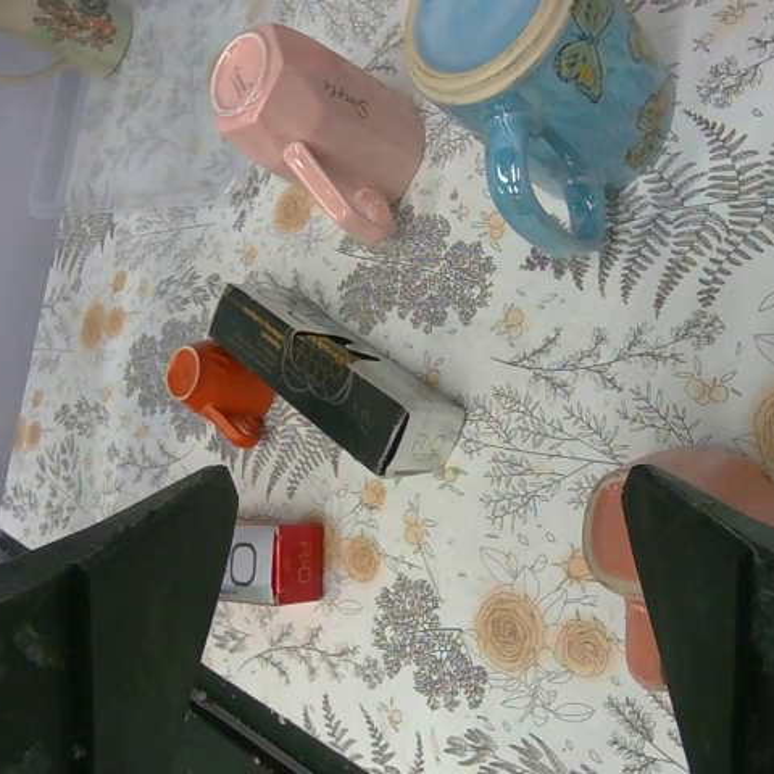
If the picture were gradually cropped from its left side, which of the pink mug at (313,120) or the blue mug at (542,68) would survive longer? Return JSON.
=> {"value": "the blue mug"}
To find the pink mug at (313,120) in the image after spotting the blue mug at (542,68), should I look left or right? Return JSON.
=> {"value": "left"}
